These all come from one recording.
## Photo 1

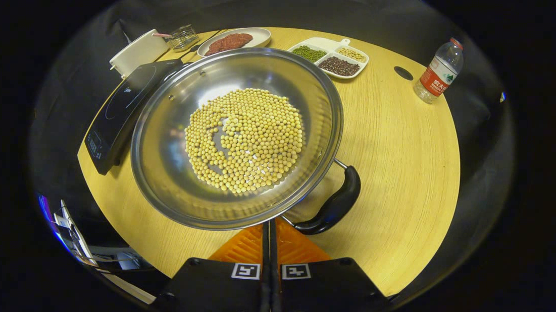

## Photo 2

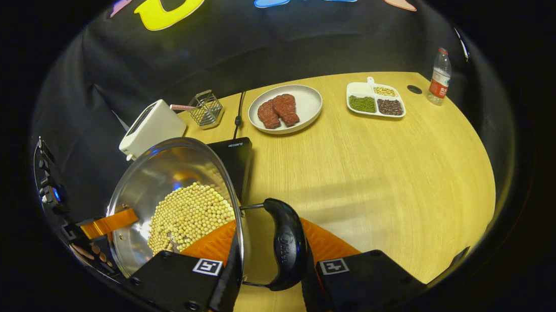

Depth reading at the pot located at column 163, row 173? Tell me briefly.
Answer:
Around 0.204 m.
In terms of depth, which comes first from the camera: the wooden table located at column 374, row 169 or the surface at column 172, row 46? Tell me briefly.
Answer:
Pretty sure it's the wooden table located at column 374, row 169.
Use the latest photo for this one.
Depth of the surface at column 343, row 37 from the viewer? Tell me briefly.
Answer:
It's roughly 0.372 m from the lens.
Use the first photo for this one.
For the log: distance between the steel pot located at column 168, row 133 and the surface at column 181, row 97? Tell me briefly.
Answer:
Roughly 0.068 m in a straight line.
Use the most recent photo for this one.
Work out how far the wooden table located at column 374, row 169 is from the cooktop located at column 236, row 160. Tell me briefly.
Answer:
Roughly 0.272 m in a straight line.
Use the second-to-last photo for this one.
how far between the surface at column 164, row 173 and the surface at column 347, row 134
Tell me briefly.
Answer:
Approximately 0.252 m.
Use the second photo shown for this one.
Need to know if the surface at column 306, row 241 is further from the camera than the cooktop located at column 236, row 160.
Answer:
No.
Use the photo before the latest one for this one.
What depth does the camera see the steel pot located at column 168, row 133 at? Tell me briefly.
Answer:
Somewhere near 0.198 m.
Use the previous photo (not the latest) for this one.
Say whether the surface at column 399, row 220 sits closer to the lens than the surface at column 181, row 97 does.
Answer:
Yes.
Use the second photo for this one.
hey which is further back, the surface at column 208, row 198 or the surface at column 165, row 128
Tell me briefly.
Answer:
Probably the surface at column 165, row 128.
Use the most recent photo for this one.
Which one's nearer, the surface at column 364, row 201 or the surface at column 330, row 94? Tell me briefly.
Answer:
Closer: the surface at column 364, row 201
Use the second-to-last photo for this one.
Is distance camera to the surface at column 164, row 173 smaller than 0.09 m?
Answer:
No.
